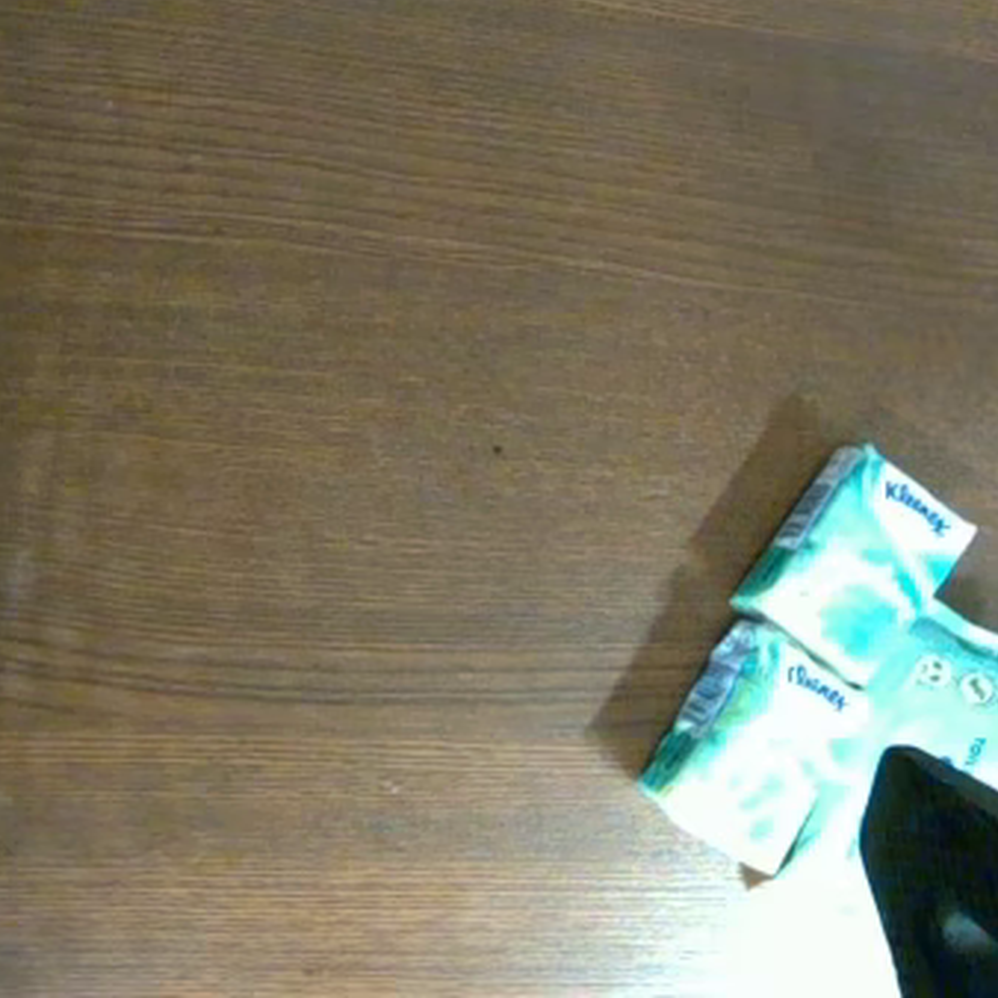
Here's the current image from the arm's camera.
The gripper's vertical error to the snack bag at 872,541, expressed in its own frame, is 10.3 cm down.
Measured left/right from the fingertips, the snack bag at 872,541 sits 17.1 cm to the right.
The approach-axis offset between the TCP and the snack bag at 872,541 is 22.7 cm.
